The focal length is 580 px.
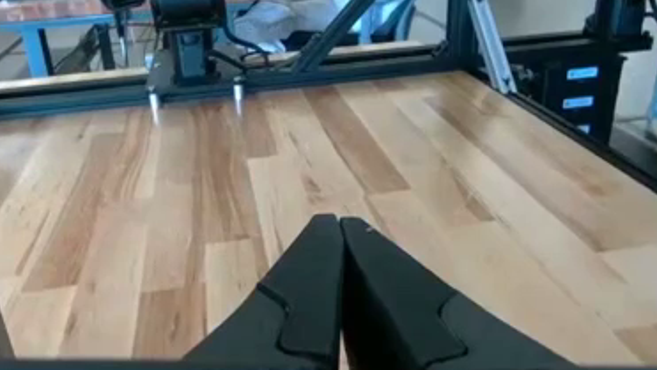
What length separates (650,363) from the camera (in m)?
0.322

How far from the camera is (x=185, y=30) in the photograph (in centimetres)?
69.0

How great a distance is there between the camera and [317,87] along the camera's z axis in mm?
764

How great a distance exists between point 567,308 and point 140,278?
0.913ft

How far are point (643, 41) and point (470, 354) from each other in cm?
92.2

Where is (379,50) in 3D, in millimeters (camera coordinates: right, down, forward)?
(74, -199, 844)

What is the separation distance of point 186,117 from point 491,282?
0.428 metres

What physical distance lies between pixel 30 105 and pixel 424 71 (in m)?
0.524

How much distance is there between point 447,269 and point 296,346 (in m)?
0.349

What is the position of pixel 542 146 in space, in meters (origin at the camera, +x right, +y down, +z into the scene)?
(0.206, -0.038, 0.570)

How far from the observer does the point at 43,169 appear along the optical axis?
22.14 inches

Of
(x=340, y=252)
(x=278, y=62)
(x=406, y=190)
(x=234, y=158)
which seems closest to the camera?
(x=340, y=252)

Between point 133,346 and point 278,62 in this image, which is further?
point 278,62

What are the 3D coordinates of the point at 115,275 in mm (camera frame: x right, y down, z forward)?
(-152, 64, 403)

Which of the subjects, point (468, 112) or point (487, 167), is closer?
point (487, 167)

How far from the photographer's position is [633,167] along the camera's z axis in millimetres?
516

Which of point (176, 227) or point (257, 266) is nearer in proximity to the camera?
point (257, 266)

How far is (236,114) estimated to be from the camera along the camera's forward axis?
2.245 feet

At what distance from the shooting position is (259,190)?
509mm

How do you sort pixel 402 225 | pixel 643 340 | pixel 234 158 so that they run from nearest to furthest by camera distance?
1. pixel 643 340
2. pixel 402 225
3. pixel 234 158

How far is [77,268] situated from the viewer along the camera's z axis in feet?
1.346

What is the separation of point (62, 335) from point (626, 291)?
1.152 ft

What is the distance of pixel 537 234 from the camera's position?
433 millimetres
